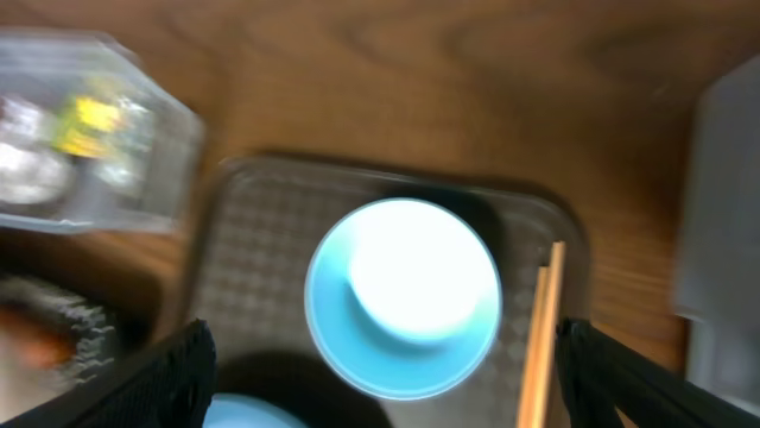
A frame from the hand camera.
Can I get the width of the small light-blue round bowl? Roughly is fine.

Roughly 12 cm

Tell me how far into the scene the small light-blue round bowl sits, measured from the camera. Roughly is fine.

Roughly 28 cm

